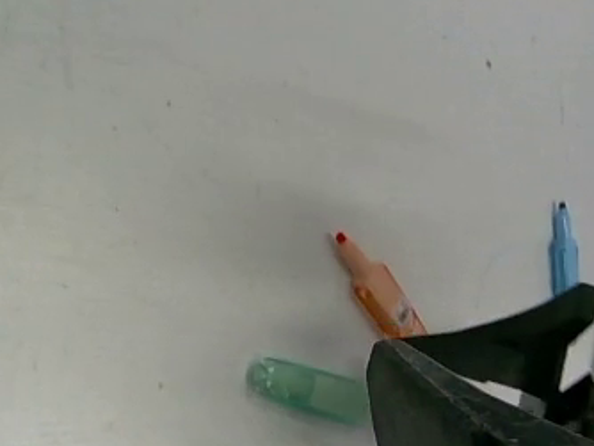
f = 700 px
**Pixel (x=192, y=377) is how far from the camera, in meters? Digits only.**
0.341

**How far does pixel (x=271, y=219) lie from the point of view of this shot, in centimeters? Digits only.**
38.5

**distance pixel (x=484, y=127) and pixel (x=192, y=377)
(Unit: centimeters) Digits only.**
30.9

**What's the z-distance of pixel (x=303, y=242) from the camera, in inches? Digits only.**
15.8

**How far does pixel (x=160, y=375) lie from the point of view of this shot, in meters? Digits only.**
0.328

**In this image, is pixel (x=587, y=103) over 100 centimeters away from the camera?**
nope

